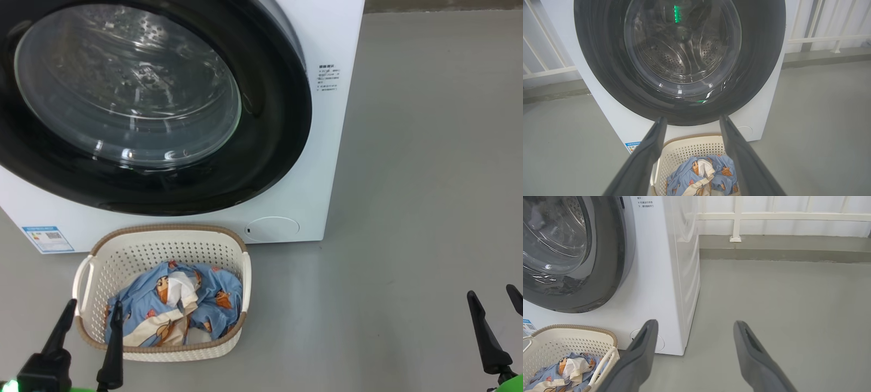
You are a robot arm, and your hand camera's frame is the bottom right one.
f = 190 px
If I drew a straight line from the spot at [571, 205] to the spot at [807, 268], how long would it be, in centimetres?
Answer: The distance from the spot at [571, 205] to the spot at [807, 268] is 106.2 centimetres.
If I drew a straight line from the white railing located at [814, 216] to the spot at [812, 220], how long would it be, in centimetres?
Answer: The distance from the white railing located at [814, 216] to the spot at [812, 220] is 2.7 centimetres.
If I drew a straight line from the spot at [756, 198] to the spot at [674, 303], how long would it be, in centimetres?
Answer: The distance from the spot at [756, 198] to the spot at [674, 303] is 93.2 centimetres.
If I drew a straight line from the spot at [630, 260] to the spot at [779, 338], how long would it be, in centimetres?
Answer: The distance from the spot at [630, 260] to the spot at [779, 338] is 53.3 centimetres.
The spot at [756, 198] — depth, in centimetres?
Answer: The z-distance from the camera to the spot at [756, 198] is 110.0 centimetres.
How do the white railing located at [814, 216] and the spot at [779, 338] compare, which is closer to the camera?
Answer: Looking at the white railing located at [814, 216] and the spot at [779, 338], the camera sits closer to the spot at [779, 338].
